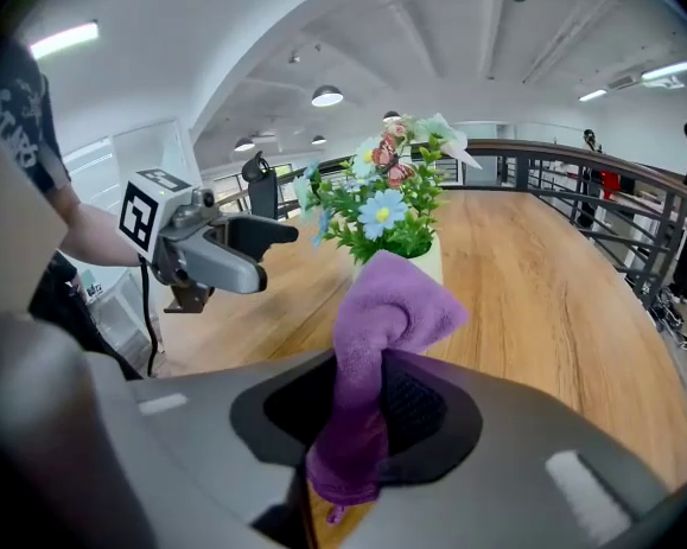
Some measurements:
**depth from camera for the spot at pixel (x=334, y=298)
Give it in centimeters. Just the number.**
24.8

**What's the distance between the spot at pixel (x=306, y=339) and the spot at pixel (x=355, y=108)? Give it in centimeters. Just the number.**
611.2

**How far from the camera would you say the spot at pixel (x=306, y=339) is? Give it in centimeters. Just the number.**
19.8

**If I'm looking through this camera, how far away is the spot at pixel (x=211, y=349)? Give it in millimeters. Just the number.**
210

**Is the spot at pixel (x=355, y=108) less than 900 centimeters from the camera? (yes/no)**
yes

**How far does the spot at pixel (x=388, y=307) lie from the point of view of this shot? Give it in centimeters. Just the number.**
10.2

